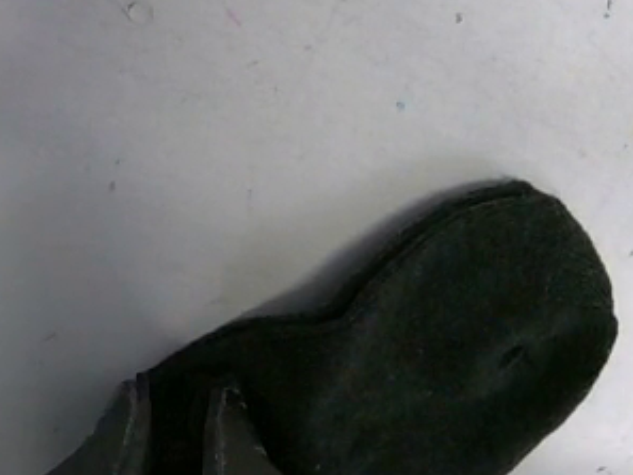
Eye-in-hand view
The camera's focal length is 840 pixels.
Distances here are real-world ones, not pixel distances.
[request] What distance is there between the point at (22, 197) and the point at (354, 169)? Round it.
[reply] Approximately 0.06m.
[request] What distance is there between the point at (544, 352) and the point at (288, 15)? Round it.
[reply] Approximately 0.10m.
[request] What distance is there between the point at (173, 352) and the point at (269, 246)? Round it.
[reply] Approximately 0.03m.
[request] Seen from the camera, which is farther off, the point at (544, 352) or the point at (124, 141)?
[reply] The point at (544, 352).
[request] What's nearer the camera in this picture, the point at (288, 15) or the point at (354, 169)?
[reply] The point at (288, 15).
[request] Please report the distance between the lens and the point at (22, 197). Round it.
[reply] Approximately 0.12m.
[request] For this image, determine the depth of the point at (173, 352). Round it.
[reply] Approximately 0.15m.
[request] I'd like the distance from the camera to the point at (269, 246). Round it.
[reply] Approximately 0.15m.
